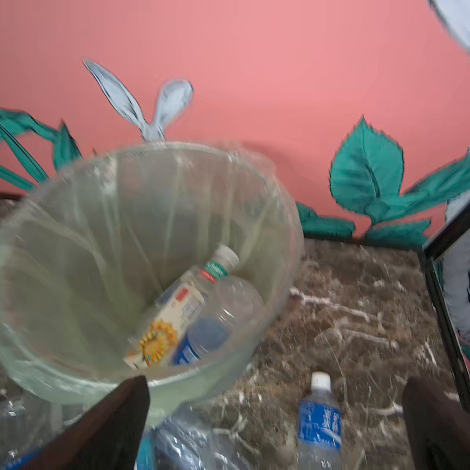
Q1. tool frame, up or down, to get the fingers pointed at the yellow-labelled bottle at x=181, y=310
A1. down

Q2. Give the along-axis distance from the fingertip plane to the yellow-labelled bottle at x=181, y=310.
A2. 223 millimeters

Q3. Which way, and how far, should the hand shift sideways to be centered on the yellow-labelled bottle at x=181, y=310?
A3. left 122 millimeters

